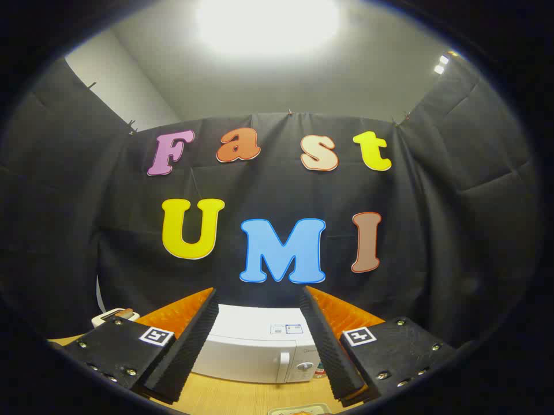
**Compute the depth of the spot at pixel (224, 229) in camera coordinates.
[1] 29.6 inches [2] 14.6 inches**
[1] 29.6 inches

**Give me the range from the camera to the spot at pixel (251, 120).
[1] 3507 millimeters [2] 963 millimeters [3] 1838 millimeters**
[2] 963 millimeters

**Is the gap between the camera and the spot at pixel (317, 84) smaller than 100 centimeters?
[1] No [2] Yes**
[1] No

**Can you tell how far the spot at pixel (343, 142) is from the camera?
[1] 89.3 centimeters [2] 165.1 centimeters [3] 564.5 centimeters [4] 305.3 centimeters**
[1] 89.3 centimeters

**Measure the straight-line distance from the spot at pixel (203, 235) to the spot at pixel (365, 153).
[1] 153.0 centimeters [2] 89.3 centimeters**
[2] 89.3 centimeters

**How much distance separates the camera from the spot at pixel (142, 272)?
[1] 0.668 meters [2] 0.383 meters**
[1] 0.668 meters

